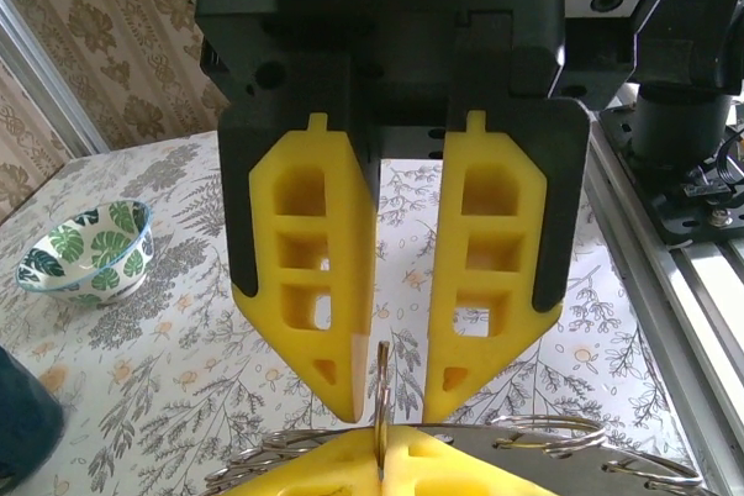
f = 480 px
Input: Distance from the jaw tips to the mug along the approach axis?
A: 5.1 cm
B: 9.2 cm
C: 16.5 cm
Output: C
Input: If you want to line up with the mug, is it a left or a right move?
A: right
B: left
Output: B
